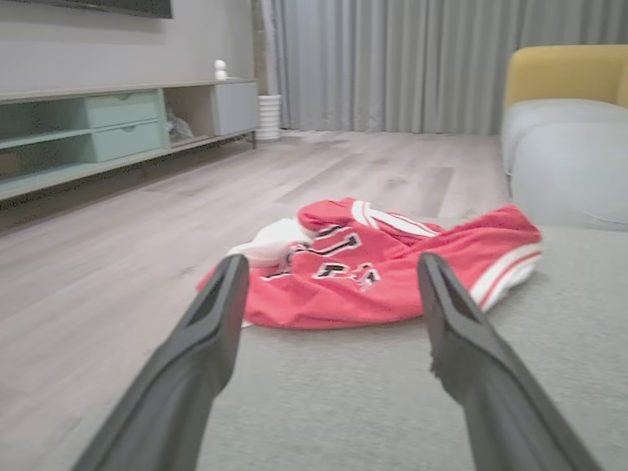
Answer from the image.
For this photo, is the garment located at (376, 270) or the surface at (133, 218) closer to the camera? If it isn't there, say 'unknown'. The garment located at (376, 270), I think.
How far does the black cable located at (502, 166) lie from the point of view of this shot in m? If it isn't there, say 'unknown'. unknown
How far back from the lens is the surface at (197, 89) in m? Roughly 2.69 m.
Range to the surface at (260, 362) in m? Estimated at 0.30 m.
Can you see a low TV cabinet? Return a boolean. True
